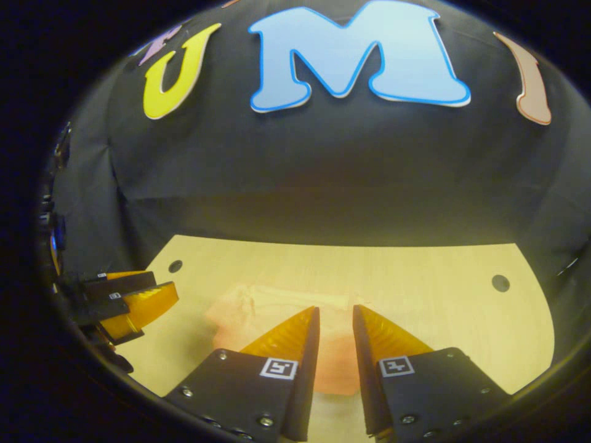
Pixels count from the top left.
1. Which is the more faraway one, the surface at 348,371 or the surface at 231,235?
The surface at 231,235.
2. Estimate the camera's range to the surface at 252,248. A rough figure will do.
556 mm.
3. How far is the surface at 176,251 to the surface at 391,188? A rough figure will do.
686 mm.
4. i need the depth for the surface at 444,287
A rough figure will do.
307 mm.
